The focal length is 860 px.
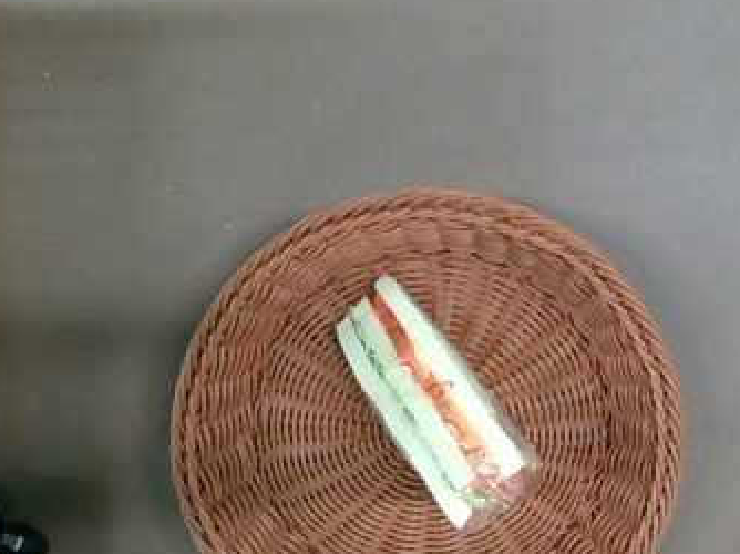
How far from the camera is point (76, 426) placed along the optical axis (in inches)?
22.17

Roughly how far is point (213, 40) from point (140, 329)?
0.179 metres

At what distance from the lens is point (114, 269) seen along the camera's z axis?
0.552 m

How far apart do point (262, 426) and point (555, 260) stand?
20.6 cm

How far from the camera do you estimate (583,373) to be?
1.688 feet

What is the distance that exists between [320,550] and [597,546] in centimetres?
17.3

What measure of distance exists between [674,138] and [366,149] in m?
0.189

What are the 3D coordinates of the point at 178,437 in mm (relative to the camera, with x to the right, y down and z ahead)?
(-106, 91, 503)

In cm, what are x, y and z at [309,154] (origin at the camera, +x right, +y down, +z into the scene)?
(-3.5, -7.4, 53.4)

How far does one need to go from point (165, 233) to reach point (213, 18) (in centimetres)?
13.1

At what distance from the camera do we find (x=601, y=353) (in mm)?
507

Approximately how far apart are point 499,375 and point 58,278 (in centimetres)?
27.4

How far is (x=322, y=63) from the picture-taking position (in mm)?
529

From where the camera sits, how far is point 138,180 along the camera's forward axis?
54.6 centimetres

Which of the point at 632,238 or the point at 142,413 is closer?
the point at 632,238

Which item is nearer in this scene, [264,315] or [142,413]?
[264,315]

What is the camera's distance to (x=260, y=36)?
0.532m

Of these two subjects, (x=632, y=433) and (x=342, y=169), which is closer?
(x=632, y=433)

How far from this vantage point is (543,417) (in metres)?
0.519

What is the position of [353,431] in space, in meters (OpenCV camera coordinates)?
(-0.009, 0.095, 0.531)

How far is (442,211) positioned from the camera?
472mm
